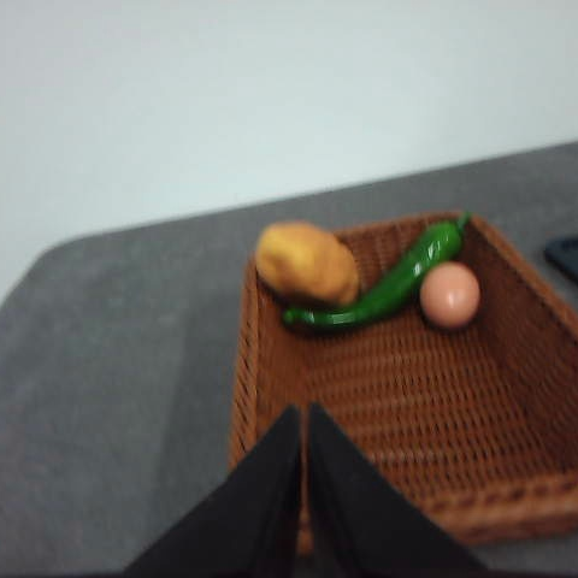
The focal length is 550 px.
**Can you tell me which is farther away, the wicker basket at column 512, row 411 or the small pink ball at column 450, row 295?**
It would be the small pink ball.

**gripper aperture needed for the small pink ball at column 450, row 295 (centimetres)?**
4.2 centimetres

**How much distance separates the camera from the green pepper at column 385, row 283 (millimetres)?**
The green pepper at column 385, row 283 sits about 421 millimetres away.

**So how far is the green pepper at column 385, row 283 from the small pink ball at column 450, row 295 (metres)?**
About 0.055 metres apart.

